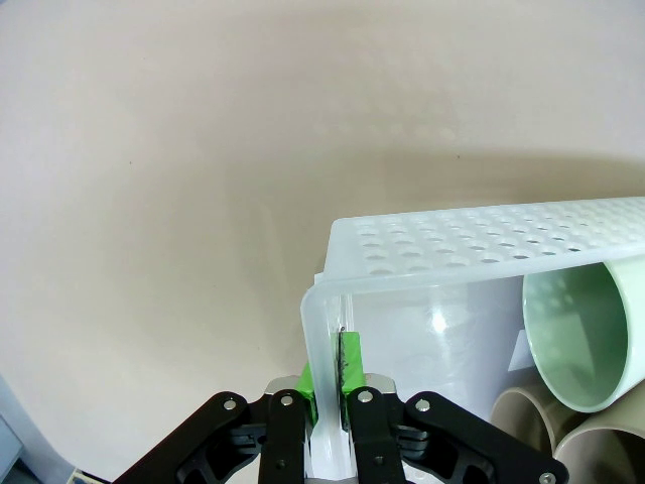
1. camera to the surface at <573, 345> distance pls
A. 32.0 cm
B. 58.0 cm
C. 17.7 cm
C. 17.7 cm
2. Does the surface at <379, 446> lie beyond 17 cm of the camera?
A. Yes
B. No
B. No
3. the camera and the surface at <219, 25> less than 28 cm apart?
A. No
B. Yes
B. Yes
4. Quick one: depth of the surface at <473, 57>?
A. 25.9 cm
B. 15.3 cm
B. 15.3 cm
5. The surface at <110, 182> is how far from the camera?
A. 19.8 cm
B. 41.6 cm
A. 19.8 cm
6. Order the surface at <114, 338> and the surface at <345, 269> by distance to the camera: which is closest?
A. the surface at <114, 338>
B. the surface at <345, 269>
B. the surface at <345, 269>
